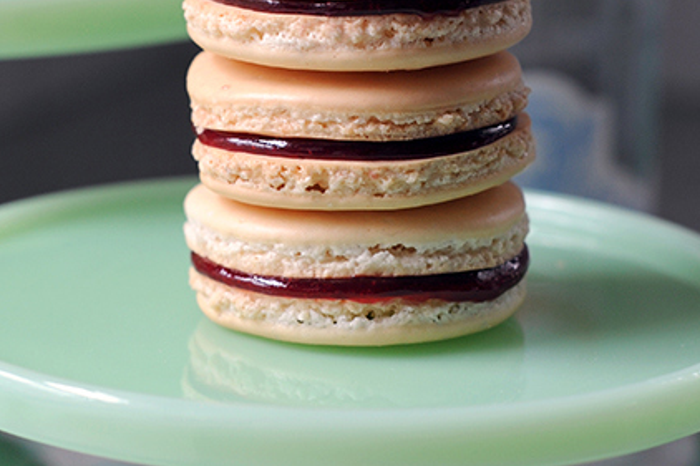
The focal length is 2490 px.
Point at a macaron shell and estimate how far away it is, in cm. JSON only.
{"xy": [355, 35], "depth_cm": 31.7}
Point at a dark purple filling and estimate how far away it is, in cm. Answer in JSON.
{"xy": [379, 284], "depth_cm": 32.4}
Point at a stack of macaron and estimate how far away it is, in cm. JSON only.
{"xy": [357, 118], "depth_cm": 32.0}
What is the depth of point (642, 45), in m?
0.581
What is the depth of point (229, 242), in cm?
33.0
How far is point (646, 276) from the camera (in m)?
0.358
